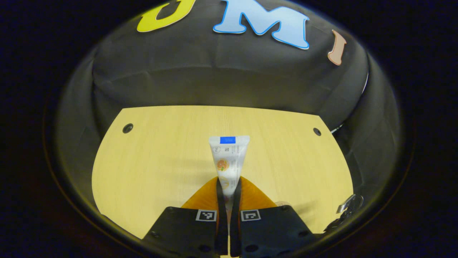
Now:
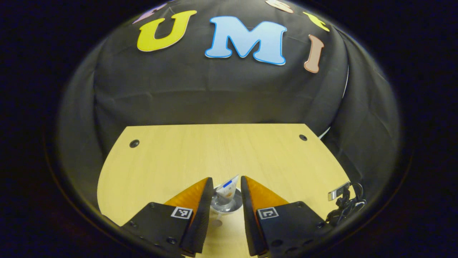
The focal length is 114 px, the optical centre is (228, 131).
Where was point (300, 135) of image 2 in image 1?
[314, 129]
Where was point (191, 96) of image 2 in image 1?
[195, 73]
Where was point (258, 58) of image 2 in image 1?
[278, 38]
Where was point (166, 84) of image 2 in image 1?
[166, 60]
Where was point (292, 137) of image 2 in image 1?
[305, 130]
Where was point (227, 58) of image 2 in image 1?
[240, 35]
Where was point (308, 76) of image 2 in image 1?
[330, 67]
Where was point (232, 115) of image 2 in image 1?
[241, 98]
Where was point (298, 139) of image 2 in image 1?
[311, 133]
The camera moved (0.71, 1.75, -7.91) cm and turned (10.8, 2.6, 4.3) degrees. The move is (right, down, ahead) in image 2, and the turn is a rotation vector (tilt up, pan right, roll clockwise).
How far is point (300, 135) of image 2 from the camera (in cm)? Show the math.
Same point in image 1: (314, 129)
Lens distortion: too large to triangulate
Estimated depth ≈ 58.2 cm
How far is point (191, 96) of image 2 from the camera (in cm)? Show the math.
Same point in image 1: (195, 73)
Lens distortion: too large to triangulate
Estimated depth ≈ 51.8 cm
